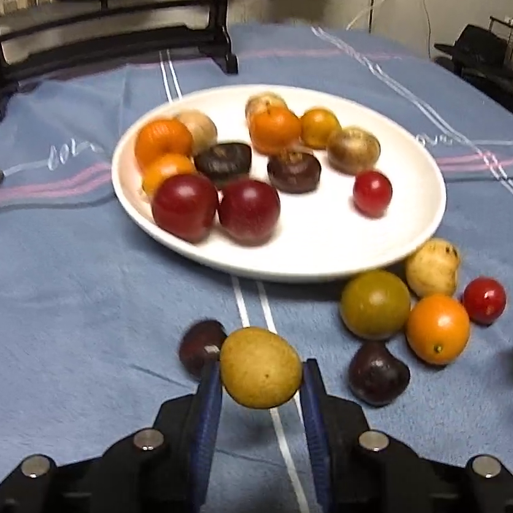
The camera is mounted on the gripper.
What's the actual width across the small yellow fruit near (260, 366) (mm)? -> I'd estimate 25 mm.
Tell me the distance between the white plate near (321, 239) and the small yellow fruit near (260, 366). Answer in mm. -> I'd say 157 mm.
Which is nearest the camera out of the small yellow fruit near (260, 366) and the black framed stand near (213, 40)? -> The small yellow fruit sits closer.
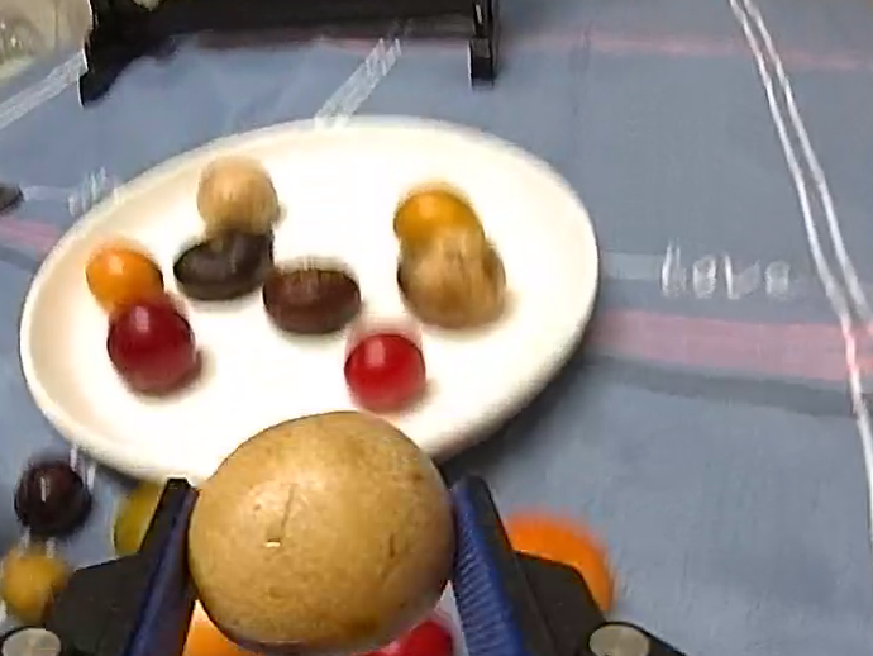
What's the actual width across the tan round fruit near (321, 529) (mm)? -> I'd estimate 37 mm.
Tell me the distance between the tan round fruit near (321, 529) and the white plate near (342, 181). Answer in mm. -> I'd say 342 mm.
Which is nearest the camera out of the white plate and the tan round fruit near (321, 529)? -> The tan round fruit sits closer.
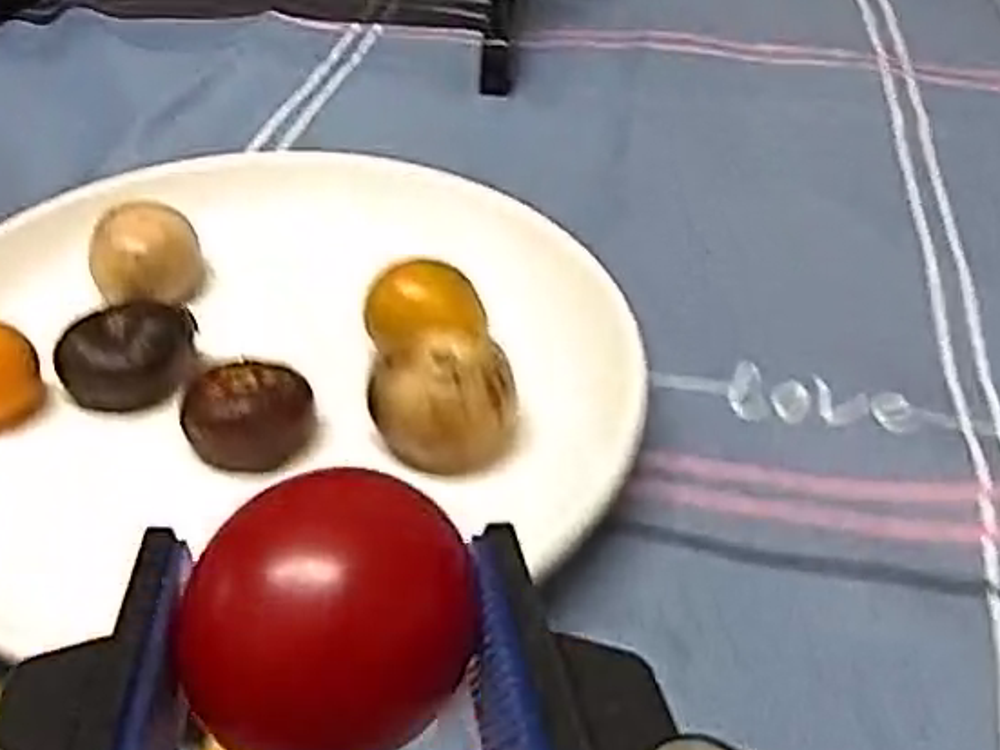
What's the actual width across the bright red tomato near (325, 629) (mm)? -> I'd estimate 28 mm.
Tell me the distance between the bright red tomato near (325, 629) and the white plate near (11, 538). Answer in mm. -> I'd say 249 mm.
Which is nearest the camera out of the white plate and the bright red tomato near (325, 629)? -> The bright red tomato sits closer.
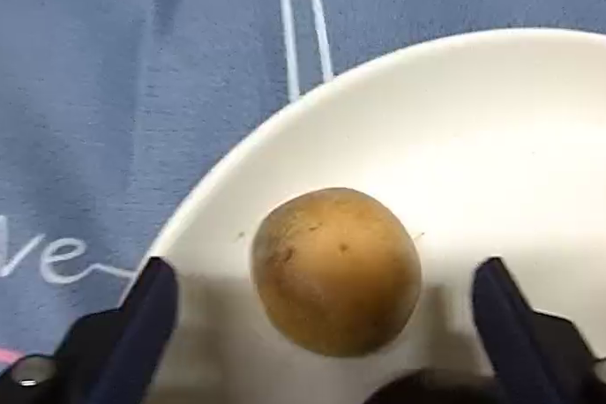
Tell me the distance between the blue cloth near (99, 40) and the tan round fruit near (333, 258). Answer in mm. -> I'd say 148 mm.
Which is nearest the camera out of the white plate and the tan round fruit near (333, 258)? -> The tan round fruit sits closer.
